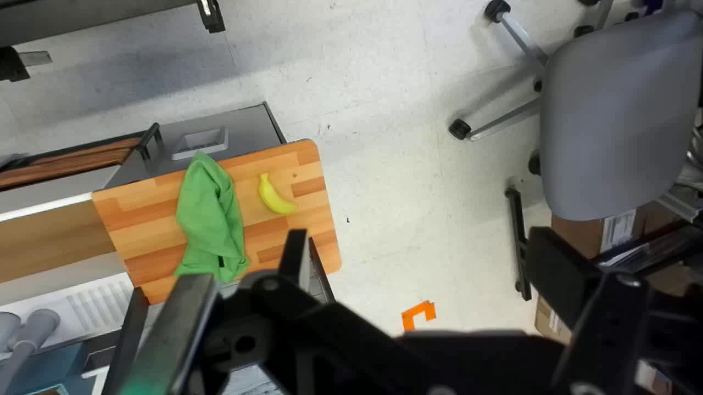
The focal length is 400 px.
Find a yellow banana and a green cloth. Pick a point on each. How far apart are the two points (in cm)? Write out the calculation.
Yellow banana: pixel (274, 198), depth ≈ 72.4 cm
Green cloth: pixel (211, 225), depth ≈ 69.5 cm
Difference across the image ≈ 11.2 cm
Depth difference = 72.4 − 69.5 = 2.9 cm
Straight-line distance = √(difference across the image² + depth difference²) = √(11.2² + 2.9²) = 11.6 cm
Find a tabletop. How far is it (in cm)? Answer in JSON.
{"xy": [143, 236], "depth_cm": 71.7}
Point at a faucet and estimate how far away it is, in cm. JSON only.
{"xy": [41, 327], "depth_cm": 69.3}
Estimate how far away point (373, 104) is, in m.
1.298
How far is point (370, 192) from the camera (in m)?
1.421
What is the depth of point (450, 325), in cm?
176.9
